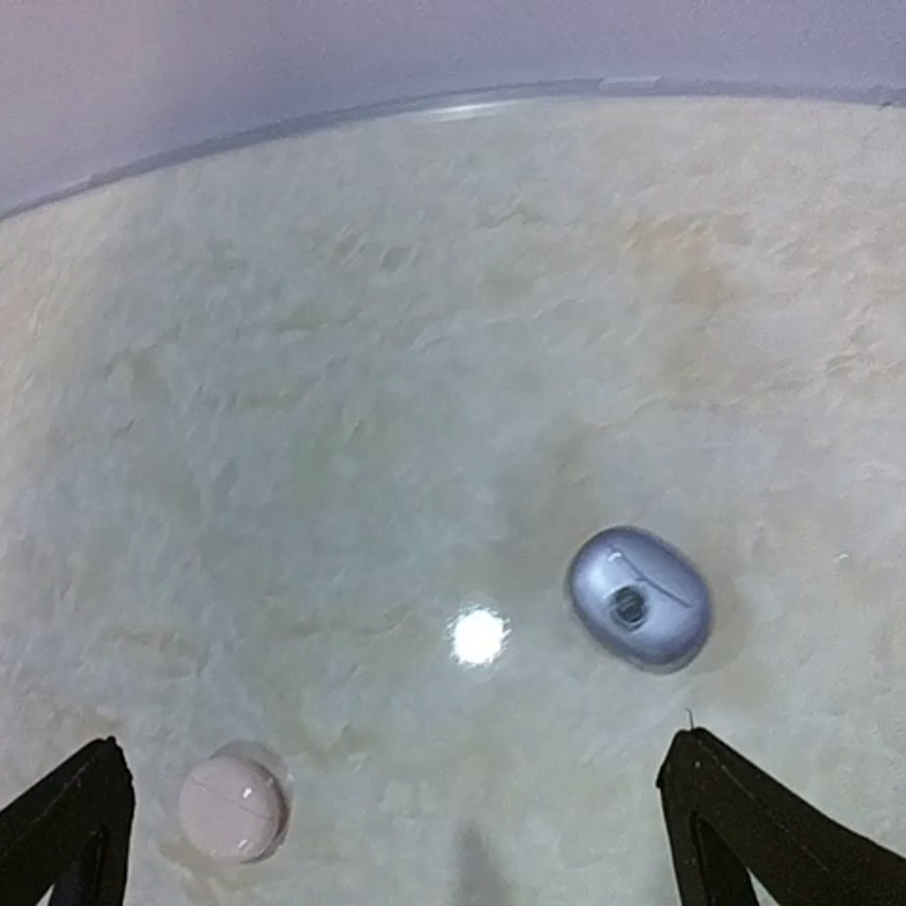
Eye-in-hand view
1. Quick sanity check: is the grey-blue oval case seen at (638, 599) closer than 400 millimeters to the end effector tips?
Yes
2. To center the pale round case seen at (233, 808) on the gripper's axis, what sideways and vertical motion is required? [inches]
The in-plane displacement from the gripper axis to the pale round case seen at (233, 808) amounts to 2.9 inches left and 6.9 inches down.
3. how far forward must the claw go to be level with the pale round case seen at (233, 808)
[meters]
0.108 meters along the approach axis.
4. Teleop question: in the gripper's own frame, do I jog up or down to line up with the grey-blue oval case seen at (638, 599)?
In the end effector's frame, the vertical direction toward the grey-blue oval case seen at (638, 599) is down.
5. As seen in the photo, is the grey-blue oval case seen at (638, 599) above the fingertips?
Yes.
